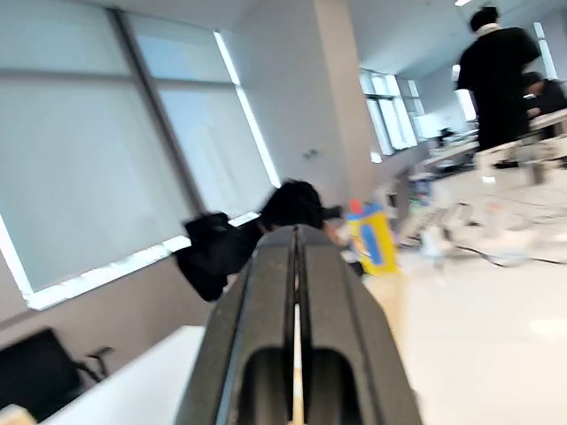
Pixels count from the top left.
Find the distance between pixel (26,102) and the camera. around 150.1 cm
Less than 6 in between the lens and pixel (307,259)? yes
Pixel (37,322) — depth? around 131.4 cm
